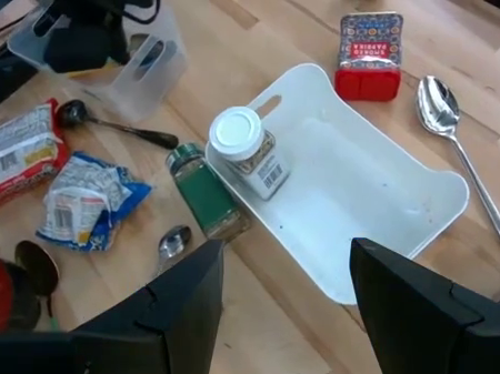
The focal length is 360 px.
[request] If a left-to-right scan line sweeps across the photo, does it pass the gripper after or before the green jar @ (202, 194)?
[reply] After.
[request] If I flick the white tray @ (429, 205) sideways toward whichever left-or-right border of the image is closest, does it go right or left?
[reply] Right.
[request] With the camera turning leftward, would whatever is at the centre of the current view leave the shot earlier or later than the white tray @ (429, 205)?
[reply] Later.
